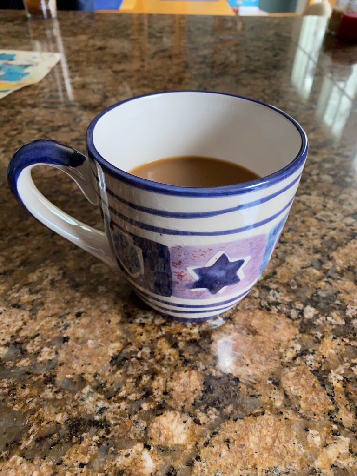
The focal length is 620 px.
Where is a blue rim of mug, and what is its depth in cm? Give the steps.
Location: (198, 190)
Edges: (88, 152), (303, 161)
Apparent size = √((303 - 88)² + (161 - 152)²) = 215 px
Physical size ≈ 9.2 cm
Depth = focal length · physical size / apparent size = 620 · 9.2 / 215 = 26.5 cm
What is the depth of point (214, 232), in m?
0.270
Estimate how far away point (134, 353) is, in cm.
31.8
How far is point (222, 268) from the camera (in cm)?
28.9
